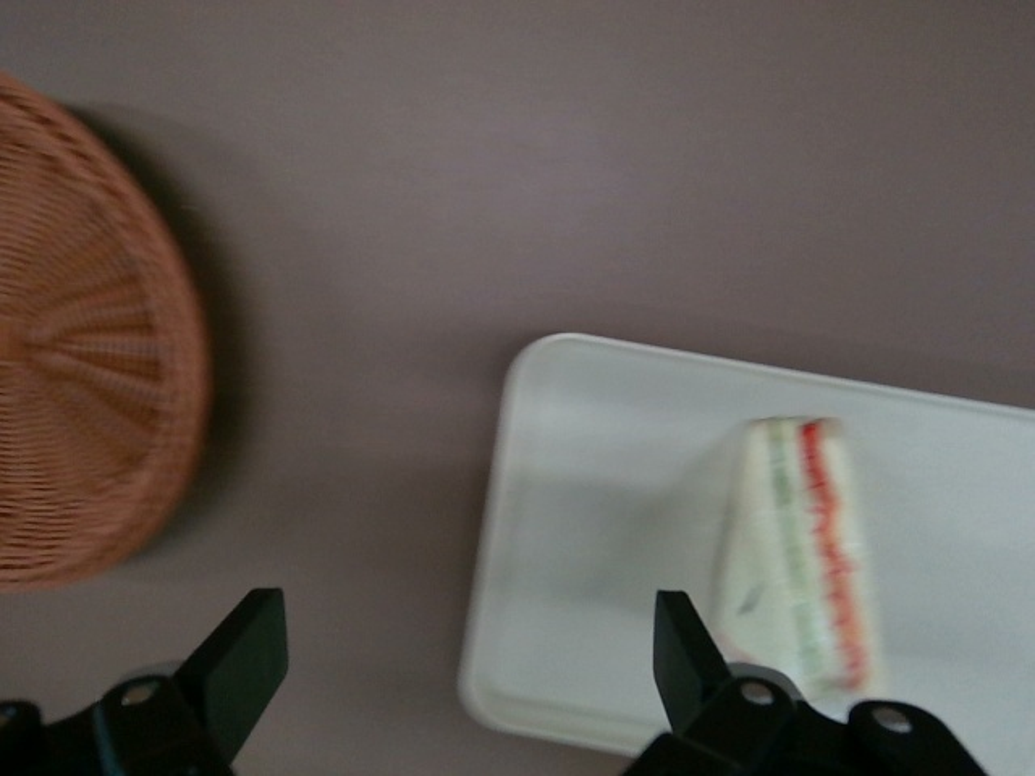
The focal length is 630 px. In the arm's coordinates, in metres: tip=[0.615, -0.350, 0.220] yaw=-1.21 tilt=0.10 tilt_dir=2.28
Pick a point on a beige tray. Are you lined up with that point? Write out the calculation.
Beige tray: pixel (599, 485)
Where the gripper would land: (530, 416)
Error right in the picture ≈ 0.040 m
Error up in the picture ≈ -0.042 m
Picture right, in the arm's axes = (cos(yaw), sin(yaw)) = (cos(-1.21), sin(-1.21)) = (0.353, -0.936)
Picture up, in the arm's axes = (-sin(yaw), cos(yaw)) = (0.936, 0.353)
Move = error right × picture right + error up × picture up = 0.040 × (0.353, -0.936) + (-0.042) × (0.936, 0.353) = (-0.025, -0.052) m
Target = tip + move = (0.615, -0.350) + (-0.025, -0.052) = (0.590, -0.402) m
Distance to move = √((-0.025)² + (-0.052)²) = 0.058 m
Lined up (within 0.02 m)? 0.058 ≥ 0.02, so no
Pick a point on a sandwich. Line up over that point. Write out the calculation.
Sandwich: pixel (804, 548)
Where the gripper would land: (530, 416)
Error right in the picture ≈ 0.147 m
Error up in the picture ≈ -0.063 m
Picture right, in the arm's axes = (cos(yaw), sin(yaw)) = (cos(-1.21), sin(-1.21)) = (0.353, -0.936)
Picture up, in the arm's axes = (-sin(yaw), cos(yaw)) = (0.936, 0.353)
Move = error right × picture right + error up × picture up = 0.147 × (0.353, -0.936) + (-0.063) × (0.936, 0.353) = (-0.007, -0.160) m
Target = tip + move = (0.615, -0.350) + (-0.007, -0.160) = (0.608, -0.510) m
Distance to move = √((-0.007)² + (-0.160)²) = 0.160 m
Lined up already (within 0.02 m)? 0.160 ≥ 0.02, so no
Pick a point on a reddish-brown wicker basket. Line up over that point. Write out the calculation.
Reddish-brown wicker basket: pixel (81, 419)
Where the gripper would land: (530, 416)
Error right in the picture ≈ -0.275 m
Error up in the picture ≈ -0.001 m
Picture right, in the arm's axes = (cos(yaw), sin(yaw)) = (cos(-1.21), sin(-1.21)) = (0.353, -0.936)
Picture up, in the arm's axes = (-sin(yaw), cos(yaw)) = (0.936, 0.353)
Move = error right × picture right + error up × picture up = -0.275 × (0.353, -0.936) + (-0.001) × (0.936, 0.353) = (-0.098, 0.257) m
Target = tip + move = (0.615, -0.350) + (-0.098, 0.257) = (0.517, -0.093) m
Distance to move = √((-0.098)² + 0.257²) = 0.275 m
Lined up already (within 0.02 m)? 0.275 ≥ 0.02, so no
